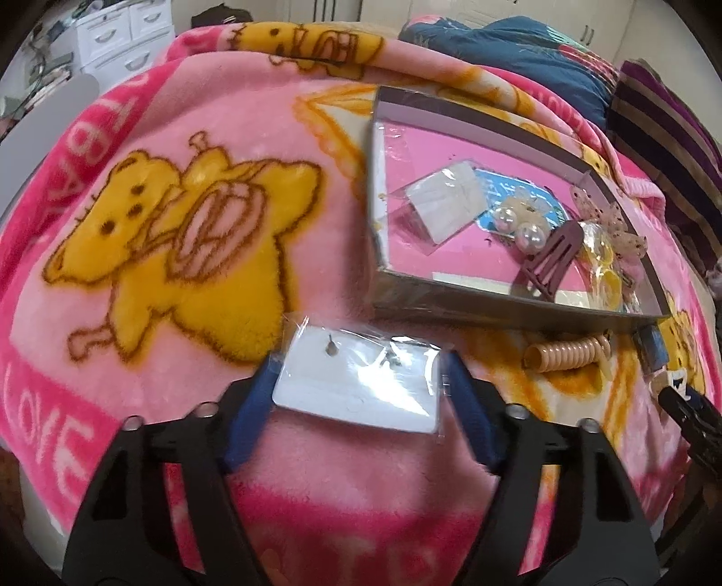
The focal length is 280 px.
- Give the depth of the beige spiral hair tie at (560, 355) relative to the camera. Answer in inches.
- Close to 4.9 inches.
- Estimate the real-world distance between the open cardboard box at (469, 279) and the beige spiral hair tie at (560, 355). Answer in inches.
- Roughly 2.9 inches in a straight line.
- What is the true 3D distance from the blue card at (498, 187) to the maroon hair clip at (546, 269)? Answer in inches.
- 3.6 inches
